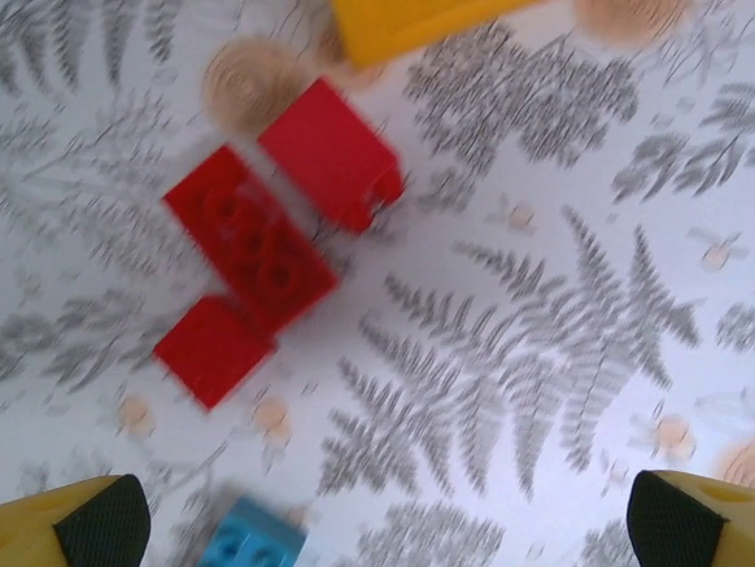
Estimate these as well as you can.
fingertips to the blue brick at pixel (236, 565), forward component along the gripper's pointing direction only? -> 58 mm
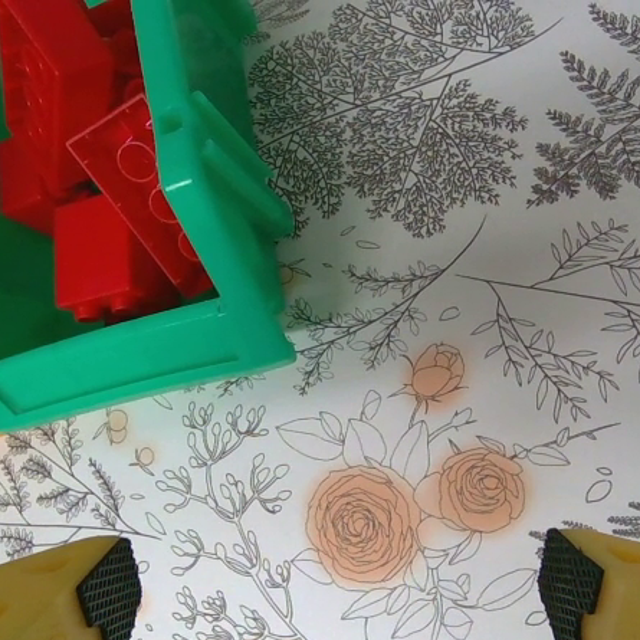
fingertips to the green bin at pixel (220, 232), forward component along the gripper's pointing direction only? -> 72 mm
